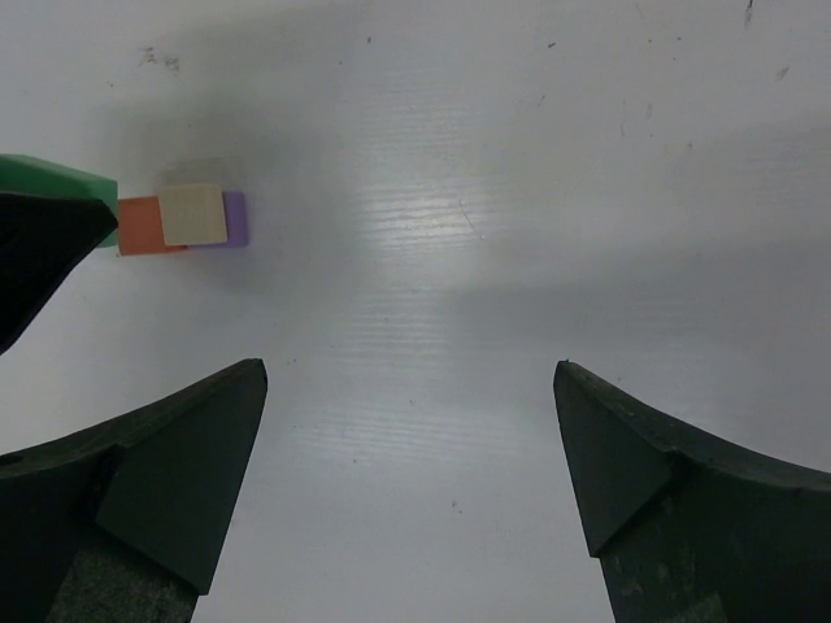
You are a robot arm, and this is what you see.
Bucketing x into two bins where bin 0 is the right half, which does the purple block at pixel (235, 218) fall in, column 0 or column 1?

Column 1

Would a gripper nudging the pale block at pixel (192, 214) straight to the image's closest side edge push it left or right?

Left

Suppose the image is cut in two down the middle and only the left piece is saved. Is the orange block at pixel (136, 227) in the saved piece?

Yes

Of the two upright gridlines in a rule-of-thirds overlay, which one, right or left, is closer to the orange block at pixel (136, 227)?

Left

